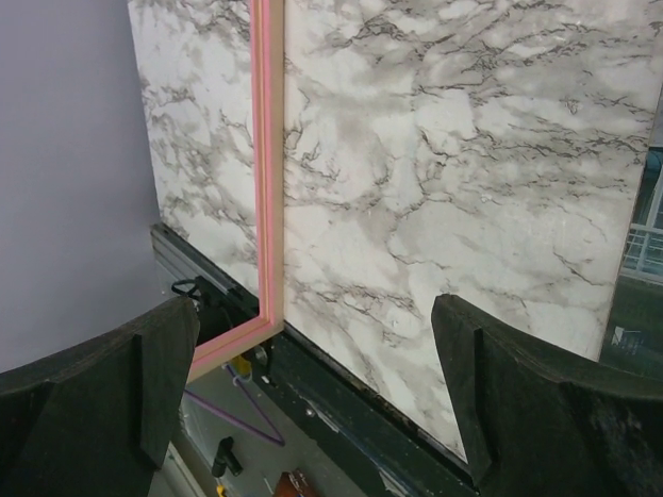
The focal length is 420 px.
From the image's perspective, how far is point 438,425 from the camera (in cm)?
34.5

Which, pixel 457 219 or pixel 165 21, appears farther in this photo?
pixel 165 21

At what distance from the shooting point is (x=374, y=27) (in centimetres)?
28.1

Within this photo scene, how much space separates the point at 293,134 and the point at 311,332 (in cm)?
20.9

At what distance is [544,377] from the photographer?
0.075 metres

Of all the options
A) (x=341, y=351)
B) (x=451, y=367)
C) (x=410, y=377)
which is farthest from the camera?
(x=341, y=351)

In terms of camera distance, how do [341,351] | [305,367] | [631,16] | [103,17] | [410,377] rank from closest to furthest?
[631,16]
[410,377]
[341,351]
[305,367]
[103,17]

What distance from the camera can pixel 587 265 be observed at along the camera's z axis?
0.729ft

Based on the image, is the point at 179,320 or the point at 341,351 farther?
the point at 341,351

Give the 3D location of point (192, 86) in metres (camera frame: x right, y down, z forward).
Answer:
(-0.169, -0.196, 0.504)

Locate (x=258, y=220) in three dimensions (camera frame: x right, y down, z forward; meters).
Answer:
(-0.077, -0.029, 0.438)

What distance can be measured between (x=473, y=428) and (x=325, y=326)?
325 millimetres

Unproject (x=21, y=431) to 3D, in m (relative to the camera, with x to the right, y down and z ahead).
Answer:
(-0.048, 0.029, 0.065)

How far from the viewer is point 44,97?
1.970ft

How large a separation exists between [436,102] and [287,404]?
1.406 feet

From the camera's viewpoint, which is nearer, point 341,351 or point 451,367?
point 451,367

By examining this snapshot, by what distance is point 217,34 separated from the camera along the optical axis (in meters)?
0.428

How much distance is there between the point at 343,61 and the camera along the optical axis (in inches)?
12.23

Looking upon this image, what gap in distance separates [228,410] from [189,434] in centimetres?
34.1

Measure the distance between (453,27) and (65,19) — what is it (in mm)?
596

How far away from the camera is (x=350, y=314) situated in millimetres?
392

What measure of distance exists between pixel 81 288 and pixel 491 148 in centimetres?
74.4

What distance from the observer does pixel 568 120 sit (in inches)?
8.23
